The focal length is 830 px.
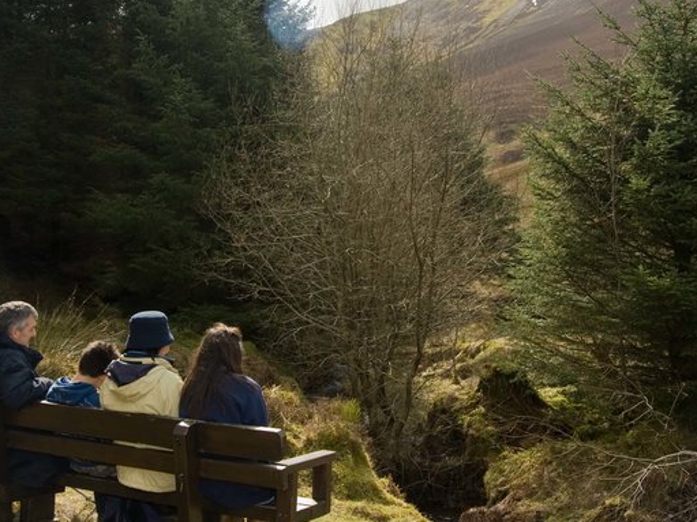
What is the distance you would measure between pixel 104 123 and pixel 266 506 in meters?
18.5

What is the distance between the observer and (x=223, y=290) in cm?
1967

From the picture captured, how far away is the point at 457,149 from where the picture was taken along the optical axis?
17.0m

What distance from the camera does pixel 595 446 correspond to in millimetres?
11648

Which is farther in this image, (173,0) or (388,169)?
(173,0)

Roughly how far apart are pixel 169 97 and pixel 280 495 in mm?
16122

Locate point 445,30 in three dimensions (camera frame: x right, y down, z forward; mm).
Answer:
(2217, -5258, 18836)

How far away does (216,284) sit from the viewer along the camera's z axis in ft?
63.0

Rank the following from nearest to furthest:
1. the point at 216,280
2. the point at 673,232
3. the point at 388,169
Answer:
the point at 673,232
the point at 388,169
the point at 216,280

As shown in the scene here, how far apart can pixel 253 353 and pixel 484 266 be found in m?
5.19

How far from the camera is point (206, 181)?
62.6ft

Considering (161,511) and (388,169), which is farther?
(388,169)

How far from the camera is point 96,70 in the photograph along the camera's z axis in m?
22.2

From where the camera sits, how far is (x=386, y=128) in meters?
14.7

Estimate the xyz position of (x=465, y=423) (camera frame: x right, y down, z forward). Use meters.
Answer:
(2.07, 2.85, 14.52)

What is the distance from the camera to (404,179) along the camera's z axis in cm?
1453

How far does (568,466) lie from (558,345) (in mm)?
2250

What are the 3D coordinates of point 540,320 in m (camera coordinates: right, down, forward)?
(3.00, 0.94, 12.85)

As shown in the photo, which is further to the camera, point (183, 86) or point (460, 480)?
point (183, 86)

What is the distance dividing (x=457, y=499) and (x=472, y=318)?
4297mm

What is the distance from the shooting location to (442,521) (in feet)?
41.6

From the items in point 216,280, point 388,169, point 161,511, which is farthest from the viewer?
point 216,280

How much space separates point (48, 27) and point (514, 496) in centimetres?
1812
